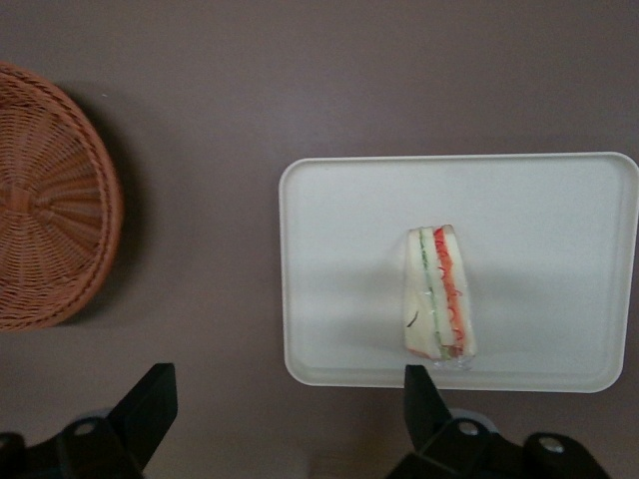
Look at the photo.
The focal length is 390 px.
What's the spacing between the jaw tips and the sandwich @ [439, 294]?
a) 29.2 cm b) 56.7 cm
a
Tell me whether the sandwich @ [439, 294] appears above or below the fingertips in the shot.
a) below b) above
b
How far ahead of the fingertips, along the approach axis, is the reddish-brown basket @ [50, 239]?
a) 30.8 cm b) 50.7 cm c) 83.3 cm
a
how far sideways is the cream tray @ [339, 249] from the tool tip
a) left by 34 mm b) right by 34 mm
b
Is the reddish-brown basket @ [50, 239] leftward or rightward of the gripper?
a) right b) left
b
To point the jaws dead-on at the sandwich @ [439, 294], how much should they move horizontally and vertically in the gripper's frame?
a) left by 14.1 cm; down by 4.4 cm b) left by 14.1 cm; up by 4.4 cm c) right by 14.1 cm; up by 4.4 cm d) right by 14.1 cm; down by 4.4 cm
d
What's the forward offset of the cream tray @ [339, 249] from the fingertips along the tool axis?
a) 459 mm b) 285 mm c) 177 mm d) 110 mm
b
